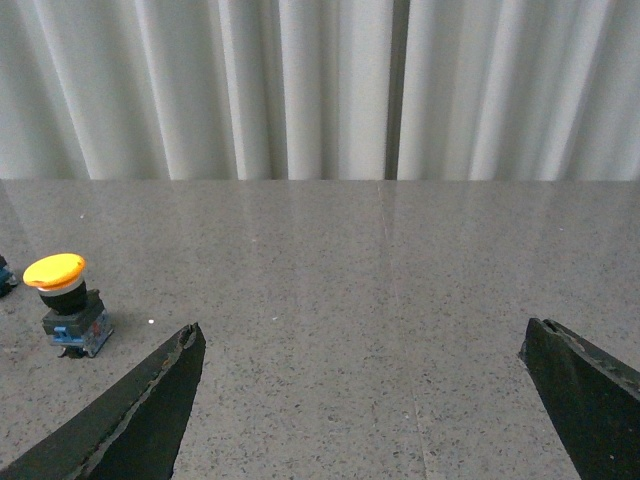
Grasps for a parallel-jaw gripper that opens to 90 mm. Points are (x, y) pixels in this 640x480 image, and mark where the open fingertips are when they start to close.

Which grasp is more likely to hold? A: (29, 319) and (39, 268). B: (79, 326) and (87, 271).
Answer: B

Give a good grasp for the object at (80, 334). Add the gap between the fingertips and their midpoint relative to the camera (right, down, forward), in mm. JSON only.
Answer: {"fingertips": [[12, 314], [119, 289]], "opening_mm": 71, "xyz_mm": [-190, 43, 299]}

